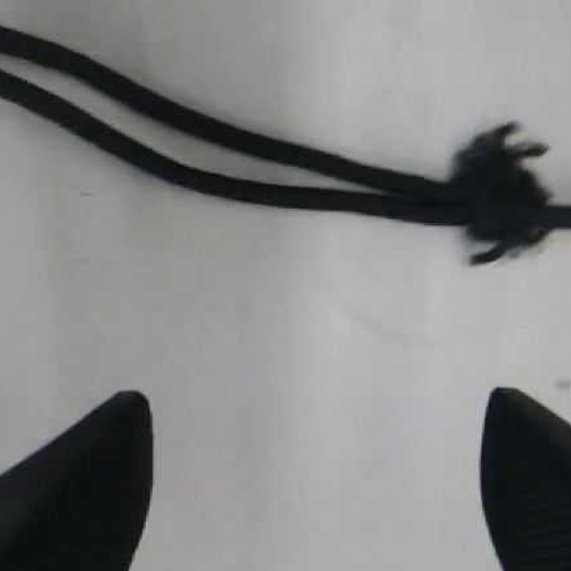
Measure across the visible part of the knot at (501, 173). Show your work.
Real span ≈ 4.0 cm
Edge pixels: (491, 130), (519, 249)
Apparent span = √((519 - 491)² + (249 - 130)²) = 122 px
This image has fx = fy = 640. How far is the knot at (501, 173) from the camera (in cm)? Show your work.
Depth = focal length · real span / apparent span = 640 · 4.0 / 122 = 21.0 cm
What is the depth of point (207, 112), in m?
0.202
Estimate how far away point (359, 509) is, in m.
0.247
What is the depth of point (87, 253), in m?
0.212
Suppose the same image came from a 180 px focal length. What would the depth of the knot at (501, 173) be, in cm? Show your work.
Depth = focal length · real span / apparent span = 180 · 4.0 / 122 = 5.9 cm
